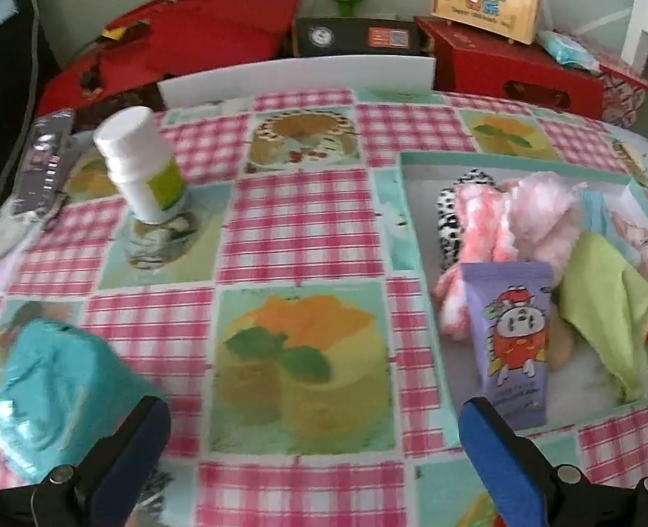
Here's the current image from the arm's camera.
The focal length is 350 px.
Looking at the point at 56,95 and the point at 480,336, the camera sits closer to the point at 480,336.
Checking the point at 532,179 against the point at 513,437, the farther from the camera turns out to be the point at 532,179.
Depth comparison of the point at 270,440 and the point at 27,348: the farther is the point at 270,440.
